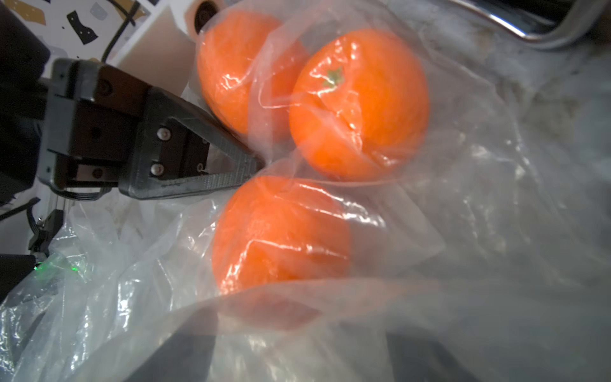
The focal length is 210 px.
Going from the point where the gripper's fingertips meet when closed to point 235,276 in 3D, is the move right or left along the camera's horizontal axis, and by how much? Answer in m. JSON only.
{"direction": "left", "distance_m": 0.030}

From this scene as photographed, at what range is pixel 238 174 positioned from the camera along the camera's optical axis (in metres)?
0.124

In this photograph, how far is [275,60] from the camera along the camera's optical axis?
111mm

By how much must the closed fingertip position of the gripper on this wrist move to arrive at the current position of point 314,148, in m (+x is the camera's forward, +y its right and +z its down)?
(0.006, 0.006, -0.069)

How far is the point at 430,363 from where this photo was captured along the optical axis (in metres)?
0.064

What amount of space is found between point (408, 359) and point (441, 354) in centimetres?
1.5

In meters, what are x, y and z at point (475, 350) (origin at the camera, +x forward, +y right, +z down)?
(0.093, 0.076, 0.065)

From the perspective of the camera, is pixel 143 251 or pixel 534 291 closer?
pixel 534 291

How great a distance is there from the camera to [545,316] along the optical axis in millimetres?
86

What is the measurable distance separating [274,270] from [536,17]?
17.4 centimetres

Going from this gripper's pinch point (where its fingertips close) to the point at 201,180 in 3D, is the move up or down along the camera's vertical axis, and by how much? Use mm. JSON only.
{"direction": "up", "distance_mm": 56}

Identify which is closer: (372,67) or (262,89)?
(372,67)

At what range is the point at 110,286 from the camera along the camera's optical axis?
22.9 centimetres

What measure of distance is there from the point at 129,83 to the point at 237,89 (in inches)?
2.27

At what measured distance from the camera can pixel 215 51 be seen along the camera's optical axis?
115 millimetres

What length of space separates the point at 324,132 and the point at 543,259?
4.18 inches

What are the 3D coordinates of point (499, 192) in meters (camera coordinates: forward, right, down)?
(0.103, 0.096, 0.001)

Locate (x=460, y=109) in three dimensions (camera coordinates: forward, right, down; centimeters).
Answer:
(12.1, 9.0, -4.2)

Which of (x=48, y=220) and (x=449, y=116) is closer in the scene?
(x=449, y=116)

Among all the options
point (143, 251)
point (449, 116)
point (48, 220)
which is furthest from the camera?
point (48, 220)

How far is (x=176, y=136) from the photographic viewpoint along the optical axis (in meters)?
0.130

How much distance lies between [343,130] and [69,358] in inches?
13.84

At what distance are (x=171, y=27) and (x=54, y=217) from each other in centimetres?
39.7

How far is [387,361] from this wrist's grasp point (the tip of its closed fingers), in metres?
0.050

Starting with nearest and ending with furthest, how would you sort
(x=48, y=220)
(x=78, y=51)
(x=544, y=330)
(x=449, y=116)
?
(x=544, y=330)
(x=449, y=116)
(x=48, y=220)
(x=78, y=51)

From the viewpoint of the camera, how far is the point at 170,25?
127 millimetres

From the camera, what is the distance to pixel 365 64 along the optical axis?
0.087 metres
